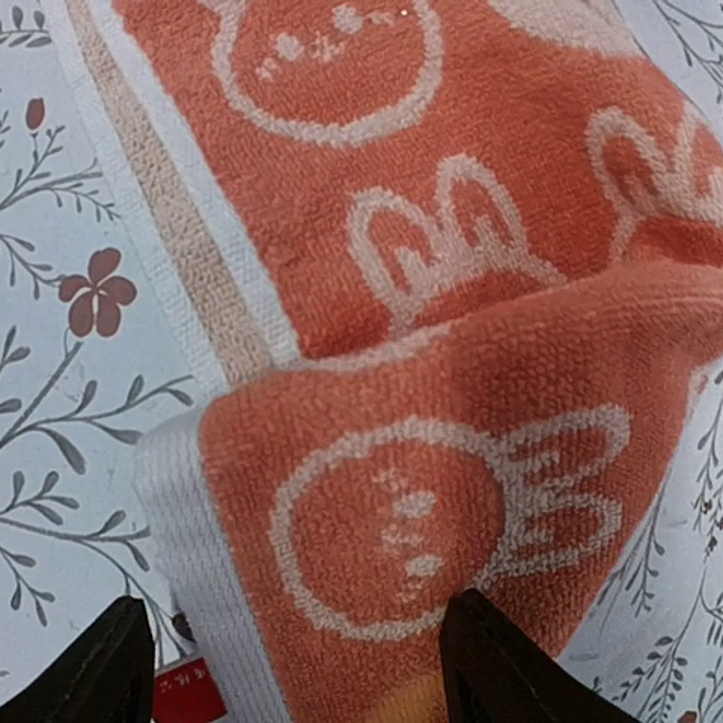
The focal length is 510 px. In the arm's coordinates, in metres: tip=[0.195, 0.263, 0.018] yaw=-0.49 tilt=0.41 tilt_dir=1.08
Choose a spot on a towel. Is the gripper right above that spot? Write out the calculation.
Towel: at (463, 247)
Spot straight below the gripper: (297, 620)
Offset right in the image ≈ 0.036 m
Offset up in the image ≈ 0.073 m
Image right, in the arm's axes = (cos(yaw), sin(yaw)) = (cos(-0.49), sin(-0.49)) = (0.882, -0.471)
Image up, in the arm's axes = (-sin(yaw), cos(yaw)) = (0.471, 0.882)
Move = offset right · image right + offset up · image up = 0.036 · (0.882, -0.471) + 0.073 · (0.471, 0.882) = (0.066, 0.047) m
New position = tip + move = (0.195, 0.263) + (0.066, 0.047) = (0.261, 0.310) m
Distance to move = √(0.066² + 0.047²) = 0.081 m
Lined up (within 0.02 m)? 0.081 ≥ 0.02, so no
